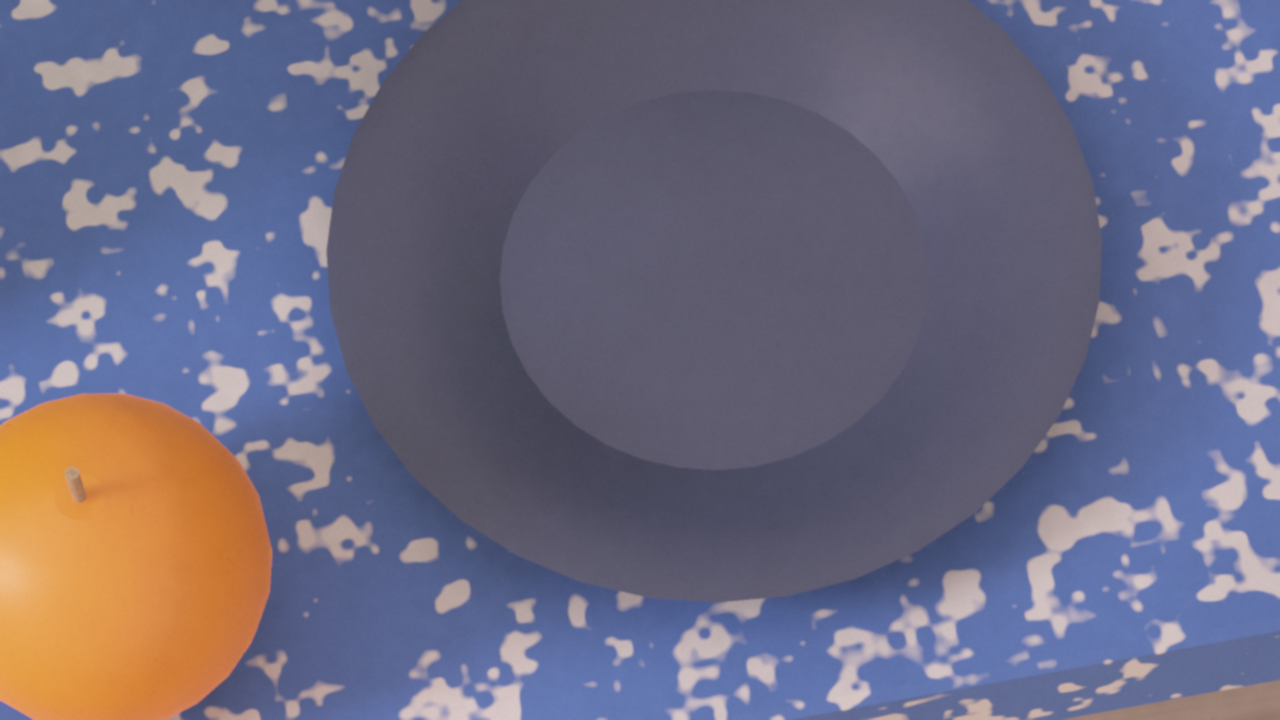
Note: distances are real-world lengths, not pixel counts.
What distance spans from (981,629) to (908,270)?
0.076 m

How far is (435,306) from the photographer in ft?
2.747

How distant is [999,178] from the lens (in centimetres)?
84.6

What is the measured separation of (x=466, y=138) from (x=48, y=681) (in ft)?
0.490

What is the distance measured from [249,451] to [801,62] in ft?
0.447

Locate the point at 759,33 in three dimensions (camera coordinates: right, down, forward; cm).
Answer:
(2.4, -6.6, 86.4)

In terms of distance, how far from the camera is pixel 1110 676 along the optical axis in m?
0.822

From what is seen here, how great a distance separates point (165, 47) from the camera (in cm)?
87.7

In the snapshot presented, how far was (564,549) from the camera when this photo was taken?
31.80 inches

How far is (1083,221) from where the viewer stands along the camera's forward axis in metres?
0.836

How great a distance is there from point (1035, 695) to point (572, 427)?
0.103 m

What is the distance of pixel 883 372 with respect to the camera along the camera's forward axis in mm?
836

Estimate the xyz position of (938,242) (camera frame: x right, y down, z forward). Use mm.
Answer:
(59, -23, 847)

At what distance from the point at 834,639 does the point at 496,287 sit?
0.098 meters

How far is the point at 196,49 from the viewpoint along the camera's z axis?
877 millimetres

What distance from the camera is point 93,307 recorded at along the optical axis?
2.791 ft

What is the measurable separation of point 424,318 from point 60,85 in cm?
9.8

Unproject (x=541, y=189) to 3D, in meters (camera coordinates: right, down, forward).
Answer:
(-0.020, -0.034, 0.856)
